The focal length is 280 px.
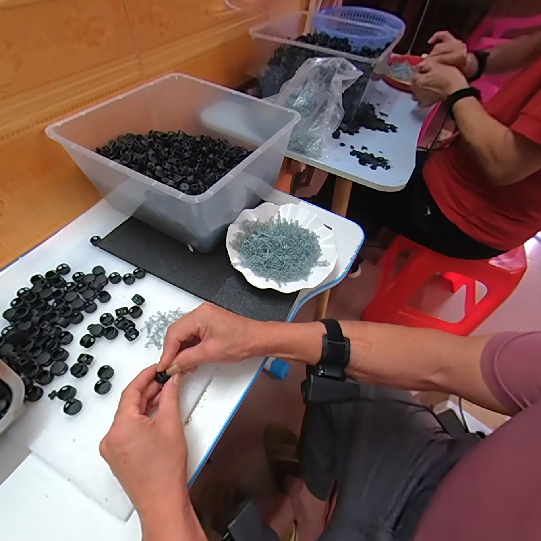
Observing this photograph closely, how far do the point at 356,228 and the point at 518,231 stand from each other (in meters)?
0.390

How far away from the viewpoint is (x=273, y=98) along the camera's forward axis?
0.644 m

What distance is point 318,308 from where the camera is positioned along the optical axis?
3.104 ft

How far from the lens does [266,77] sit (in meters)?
0.700

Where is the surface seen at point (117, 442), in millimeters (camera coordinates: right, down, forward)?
(-144, 162, 266)

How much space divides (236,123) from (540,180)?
0.603 m

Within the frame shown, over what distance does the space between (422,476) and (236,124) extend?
71.6cm

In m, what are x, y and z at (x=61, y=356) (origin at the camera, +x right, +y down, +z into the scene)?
(-0.275, 0.113, 0.372)

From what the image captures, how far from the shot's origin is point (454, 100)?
24.90 inches

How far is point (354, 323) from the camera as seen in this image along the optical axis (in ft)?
1.251

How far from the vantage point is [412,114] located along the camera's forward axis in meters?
0.738

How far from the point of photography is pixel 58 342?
38.1cm

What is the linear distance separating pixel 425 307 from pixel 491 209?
0.762m

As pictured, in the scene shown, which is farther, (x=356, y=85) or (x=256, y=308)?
(x=356, y=85)

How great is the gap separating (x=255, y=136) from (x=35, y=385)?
1.899 ft

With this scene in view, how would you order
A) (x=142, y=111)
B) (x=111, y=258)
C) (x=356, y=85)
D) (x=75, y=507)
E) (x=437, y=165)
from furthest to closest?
(x=437, y=165) → (x=356, y=85) → (x=142, y=111) → (x=111, y=258) → (x=75, y=507)

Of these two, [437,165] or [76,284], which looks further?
[437,165]

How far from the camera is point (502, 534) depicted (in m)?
0.248

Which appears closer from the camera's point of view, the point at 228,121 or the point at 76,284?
the point at 76,284

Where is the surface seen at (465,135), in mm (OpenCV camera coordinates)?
(403, -280, 584)

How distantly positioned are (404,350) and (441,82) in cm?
60.8

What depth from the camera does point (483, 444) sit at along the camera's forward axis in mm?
303

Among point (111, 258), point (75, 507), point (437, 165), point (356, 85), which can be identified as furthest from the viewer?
point (437, 165)
